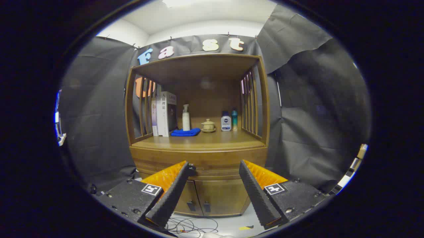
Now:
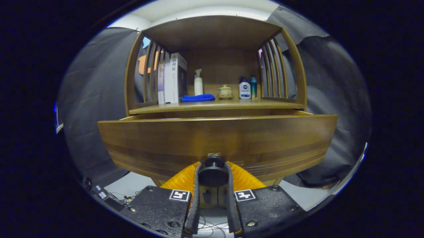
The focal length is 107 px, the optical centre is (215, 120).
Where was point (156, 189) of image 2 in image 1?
on the gripper
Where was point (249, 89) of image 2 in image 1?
[230, 122]
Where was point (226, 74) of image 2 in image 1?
[213, 108]
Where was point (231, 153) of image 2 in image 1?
[195, 167]
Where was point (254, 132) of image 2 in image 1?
[204, 159]
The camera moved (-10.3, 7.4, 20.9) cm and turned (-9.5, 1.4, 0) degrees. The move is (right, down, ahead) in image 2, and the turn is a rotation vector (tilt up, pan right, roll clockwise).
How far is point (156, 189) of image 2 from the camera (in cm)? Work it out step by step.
In image 1: it moves with the camera, so can't triangulate
Depth by eye: about 6.2 cm
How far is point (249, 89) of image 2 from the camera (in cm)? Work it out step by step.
In image 1: (230, 122)
Lens distortion: too large to triangulate
Depth by eye: about 55.9 cm
